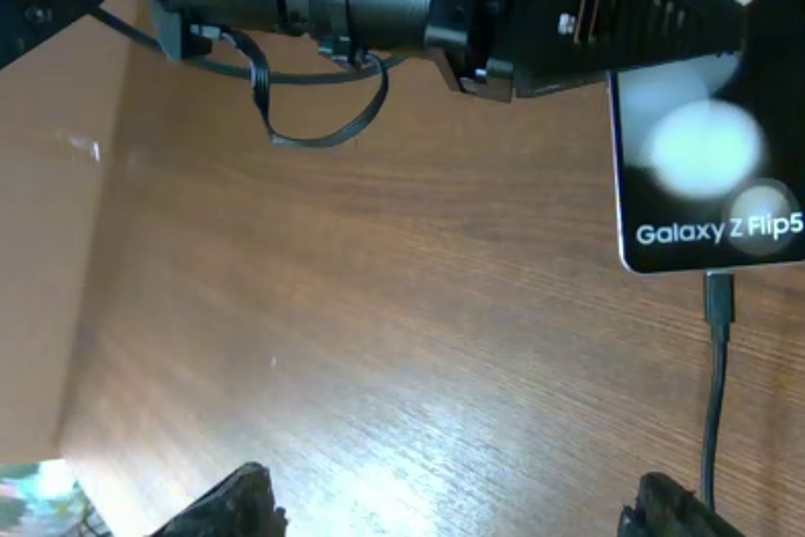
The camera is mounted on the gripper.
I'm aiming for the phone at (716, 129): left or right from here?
right
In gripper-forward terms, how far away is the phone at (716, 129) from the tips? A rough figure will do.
16 cm
